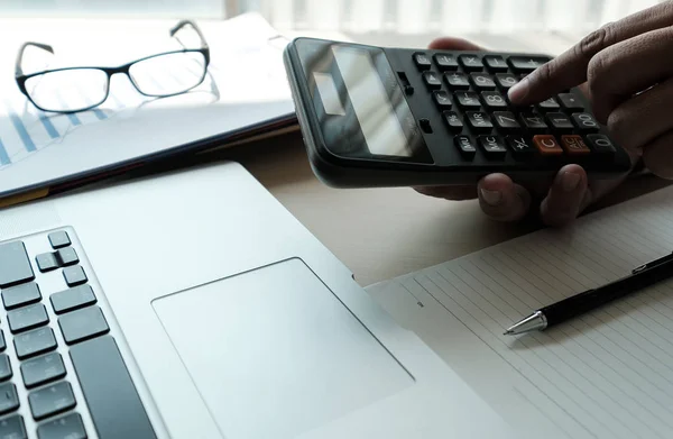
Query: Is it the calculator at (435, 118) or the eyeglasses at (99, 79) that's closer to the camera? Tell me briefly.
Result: The nearer one is the calculator.
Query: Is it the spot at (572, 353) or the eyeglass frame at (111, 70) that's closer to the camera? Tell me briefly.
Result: The nearer one is the spot at (572, 353).
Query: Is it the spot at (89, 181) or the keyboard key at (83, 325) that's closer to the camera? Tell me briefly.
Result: The nearer one is the keyboard key at (83, 325).
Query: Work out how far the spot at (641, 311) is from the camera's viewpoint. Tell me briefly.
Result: Somewhere near 48.7cm.
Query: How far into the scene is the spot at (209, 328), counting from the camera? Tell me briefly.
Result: 44.3cm.
